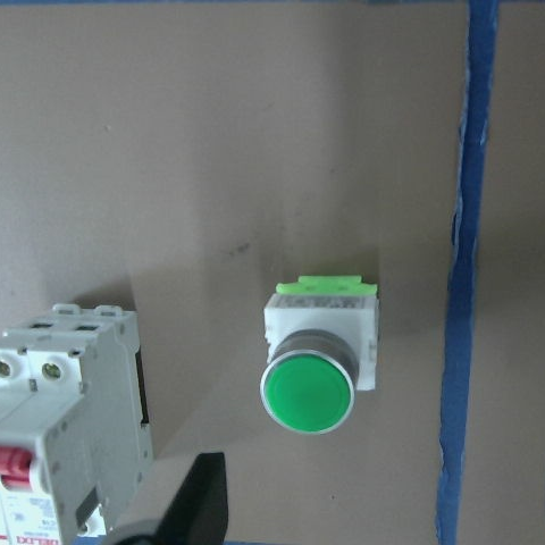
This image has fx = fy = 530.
Looking from the camera, where would a wedge on the white circuit breaker stop it from drifting sideways into the button @ <311, 362>, left or right?
[A] right
[B] left
[A] right
If the button @ <311, 362> is struck on the side facing toward the white circuit breaker, which way does it get knocked from the camera's view, right or left?
[A] left
[B] right
[B] right
